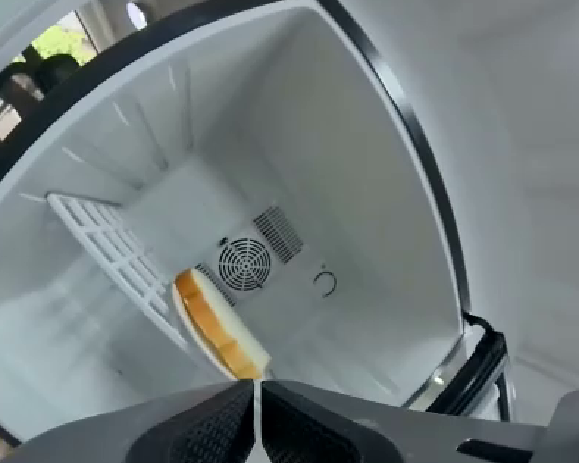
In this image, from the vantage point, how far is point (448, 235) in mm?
192

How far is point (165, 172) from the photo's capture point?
10.44 inches

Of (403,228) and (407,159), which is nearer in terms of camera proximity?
(407,159)

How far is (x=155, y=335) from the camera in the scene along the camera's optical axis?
0.272 m

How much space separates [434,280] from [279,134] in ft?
0.797

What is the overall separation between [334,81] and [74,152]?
0.192 meters

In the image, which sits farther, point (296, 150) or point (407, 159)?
point (296, 150)

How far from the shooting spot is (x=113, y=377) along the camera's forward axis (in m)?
0.203

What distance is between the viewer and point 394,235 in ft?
0.777

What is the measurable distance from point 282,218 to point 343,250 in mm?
107

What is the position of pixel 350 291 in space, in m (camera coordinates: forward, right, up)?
(0.390, 0.112, -0.106)

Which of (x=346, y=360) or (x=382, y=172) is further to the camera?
(x=346, y=360)

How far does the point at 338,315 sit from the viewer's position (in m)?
0.371

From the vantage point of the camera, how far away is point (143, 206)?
267 mm

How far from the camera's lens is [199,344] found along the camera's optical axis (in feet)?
0.500

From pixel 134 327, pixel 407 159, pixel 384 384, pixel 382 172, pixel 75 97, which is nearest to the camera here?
pixel 75 97

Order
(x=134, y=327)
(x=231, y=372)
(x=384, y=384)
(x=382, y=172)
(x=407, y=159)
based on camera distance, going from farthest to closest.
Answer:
(x=134, y=327)
(x=384, y=384)
(x=382, y=172)
(x=407, y=159)
(x=231, y=372)

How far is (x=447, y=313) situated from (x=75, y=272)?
1.608 ft

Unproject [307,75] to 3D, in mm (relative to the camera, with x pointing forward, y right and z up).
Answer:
(181, 19, 136)

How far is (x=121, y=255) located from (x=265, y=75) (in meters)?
0.216

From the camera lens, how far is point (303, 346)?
1.139ft

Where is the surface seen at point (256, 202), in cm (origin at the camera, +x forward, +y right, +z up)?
(33.1, -4.8, 4.4)

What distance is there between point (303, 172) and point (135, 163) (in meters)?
0.197
